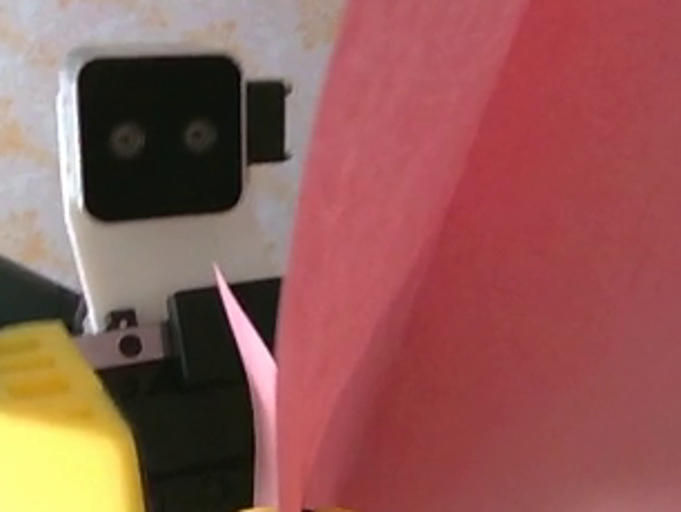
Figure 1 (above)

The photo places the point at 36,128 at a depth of 68.4cm.
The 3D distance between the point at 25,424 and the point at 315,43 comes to 60.3cm.
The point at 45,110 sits 68.2cm from the camera.
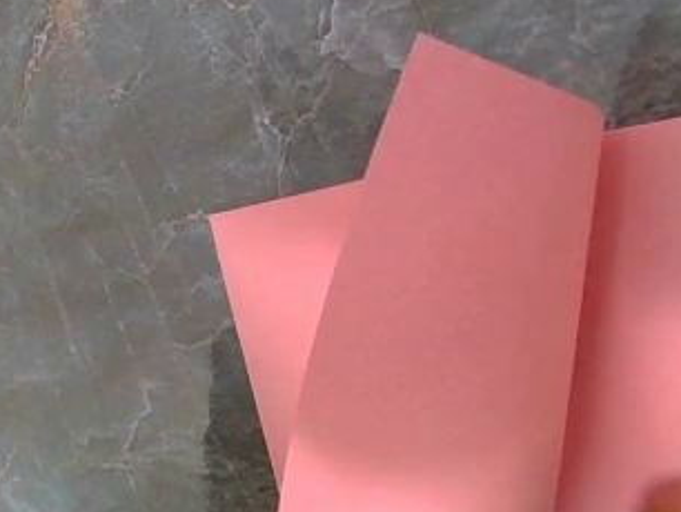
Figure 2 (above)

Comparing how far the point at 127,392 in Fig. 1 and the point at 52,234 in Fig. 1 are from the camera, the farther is the point at 52,234 in Fig. 1.
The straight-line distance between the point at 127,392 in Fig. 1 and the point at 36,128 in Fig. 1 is 51.9cm.
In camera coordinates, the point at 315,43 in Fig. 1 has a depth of 70.8cm.
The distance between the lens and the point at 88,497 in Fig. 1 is 13.7cm.
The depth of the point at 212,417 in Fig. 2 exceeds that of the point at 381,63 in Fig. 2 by 4.4cm.
